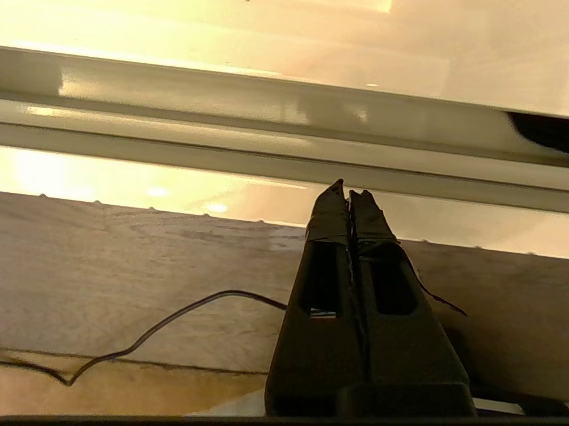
> Depth of point (x=174, y=322) from the viewer? In cm, please.
65.0
> Estimate the camera's range to point (x=213, y=315). In cm, please.
64.1
> From where this photo was taken, how far away is point (x=464, y=317)? In cm, please.
59.9
> is the camera less than 35 centimetres away from point (x=129, y=349)
Return a boolean.
false
> What's the z-distance of point (x=46, y=265) from the camera? In cm, please.
64.3
